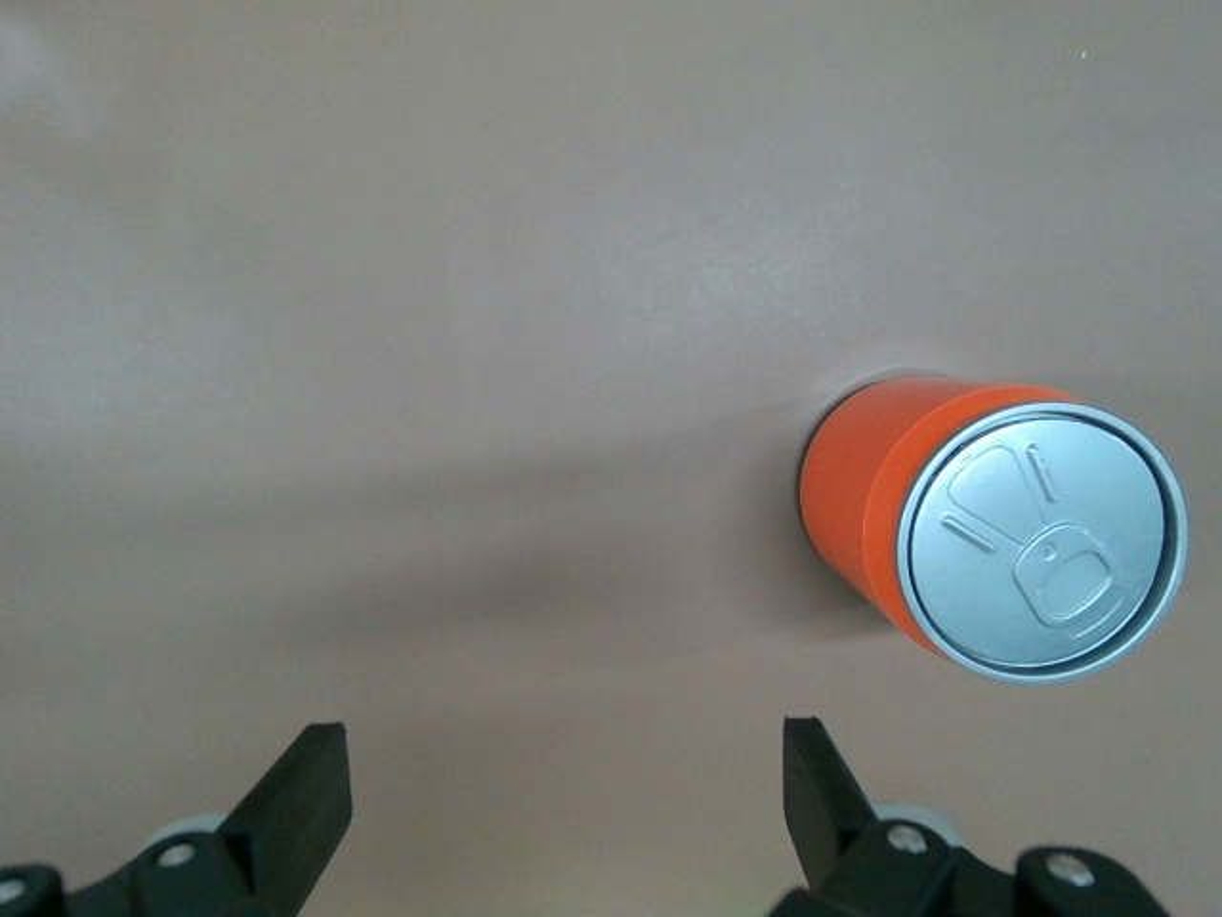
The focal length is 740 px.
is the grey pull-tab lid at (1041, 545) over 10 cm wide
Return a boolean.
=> true
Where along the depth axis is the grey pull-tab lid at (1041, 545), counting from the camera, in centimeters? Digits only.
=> 42.0
